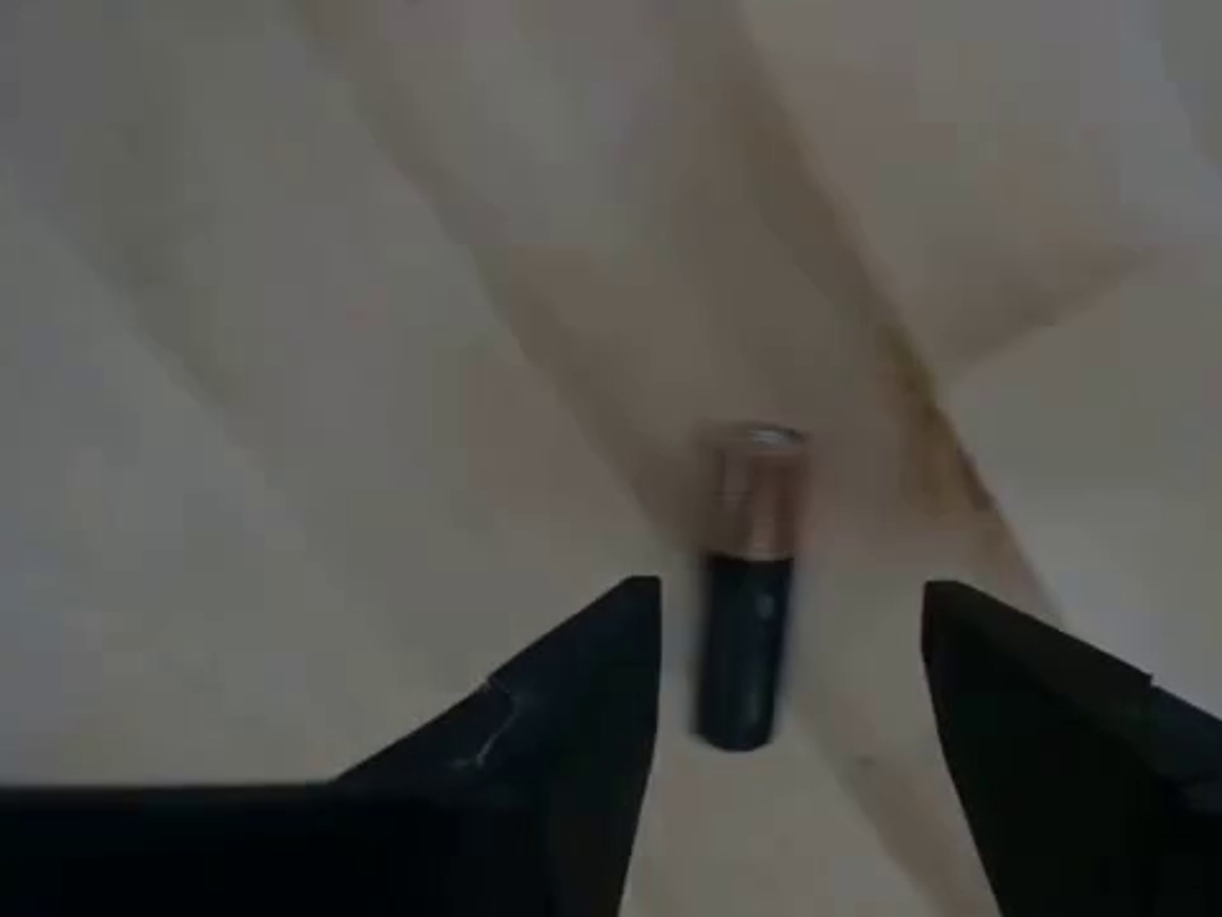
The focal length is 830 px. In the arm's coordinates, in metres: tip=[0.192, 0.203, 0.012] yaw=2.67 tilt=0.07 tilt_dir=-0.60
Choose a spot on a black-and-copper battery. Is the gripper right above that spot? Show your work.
Black-and-copper battery: pixel (759, 475)
Spot straight below the gripper: (795, 546)
Gap right in the picture ~ -0.005 m
Gap up in the picture ~ 0.011 m
Picture right, in the arm's axes = (cos(yaw), sin(yaw)) = (cos(2.67), sin(2.67)) = (-0.891, 0.454)
Picture up, in the arm's axes = (-sin(yaw), cos(yaw)) = (-0.454, -0.891)
Move = gap right * picture right + gap up * picture up = -0.005 * (-0.891, 0.454) + 0.011 * (-0.454, -0.891) = (-0.001, -0.012) m
New position = tip + move = (0.192, 0.203) + (-0.001, -0.012) = (0.191, 0.191) m
Length of the move = sqrt((-0.001)**2 + (-0.012)**2) = 0.012 m
Lined up (within 0.02 m)? 0.012 < 0.02, so yes
